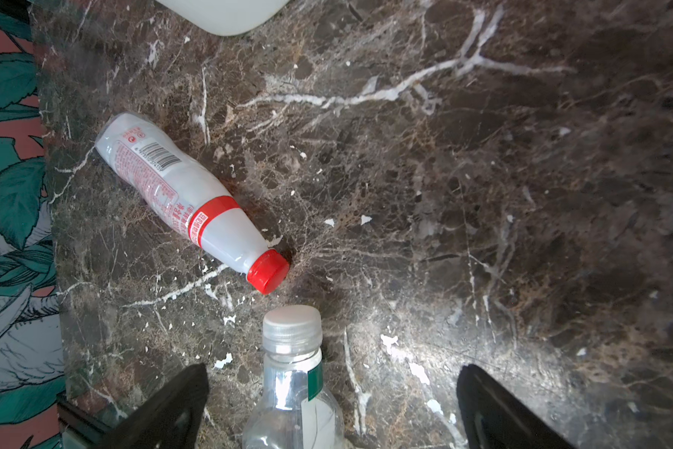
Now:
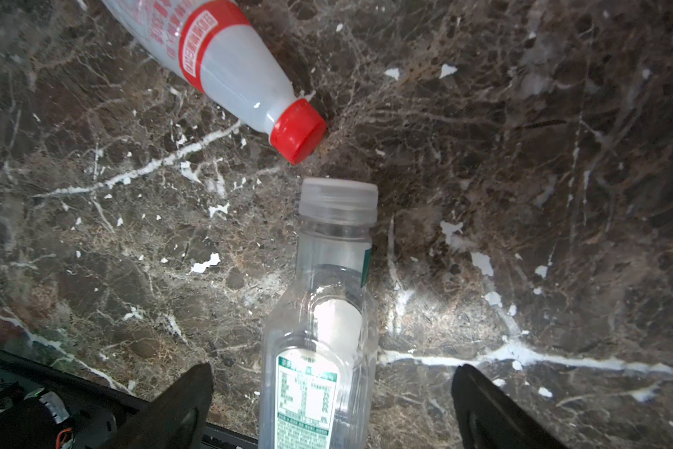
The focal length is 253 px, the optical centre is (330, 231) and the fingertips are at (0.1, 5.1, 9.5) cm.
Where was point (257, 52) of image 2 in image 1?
[237, 225]
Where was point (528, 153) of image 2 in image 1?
[435, 280]
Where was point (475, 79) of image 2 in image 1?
[385, 225]
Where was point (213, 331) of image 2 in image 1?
[231, 418]
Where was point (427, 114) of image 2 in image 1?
[357, 251]
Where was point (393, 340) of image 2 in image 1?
[361, 439]
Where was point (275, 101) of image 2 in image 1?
[249, 255]
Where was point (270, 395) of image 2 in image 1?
out of view
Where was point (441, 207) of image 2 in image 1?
[379, 323]
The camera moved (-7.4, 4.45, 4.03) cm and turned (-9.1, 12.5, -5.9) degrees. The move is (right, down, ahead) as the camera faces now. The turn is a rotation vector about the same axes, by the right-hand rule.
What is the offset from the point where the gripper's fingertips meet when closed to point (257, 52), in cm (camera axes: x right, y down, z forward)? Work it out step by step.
Same point in image 1: (237, 225)
Lens distortion: small, but non-square pixels can throw off triangulation
Depth ≈ 12.9 cm
Right of the camera ≈ -3.7 cm
Down from the camera ≈ -8.5 cm
Offset = (right, down, depth) - fingertips = (-3.7, -8.5, 12.9) - (0.1, 5.1, 9.5) = (-3.8, -13.6, 3.4) cm
Would the fingertips close on that exact spot? no
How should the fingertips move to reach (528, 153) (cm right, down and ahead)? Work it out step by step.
Same point in image 1: (435, 280)
Lens distortion: small
Corrected for the turn = (435, 280) rotated by (9.1, -12.5, 5.9) degrees = (370, 244)
Disparity in x = 370 - 528 = -158 px
Pixels from centre = 370 - 330 = 40 px
Depth = (focal length * move right - pixels from centre * move ahead) / disparity = (253 * (-7.4) - 40 * 4.03) / (-158) = (-1872.2 - 161.2) / (-158) = -2033.4 / (-158) = 12.9 cm
Right of the camera ≈ 10.2 cm
Down from the camera ≈ -3.7 cm
Offset = (right, down, depth) - fingertips = (10.2, -3.7, 12.9) - (0.1, 5.1, 9.5) = (10.1, -8.8, 3.4) cm
Would the fingertips close on that exact spot? no
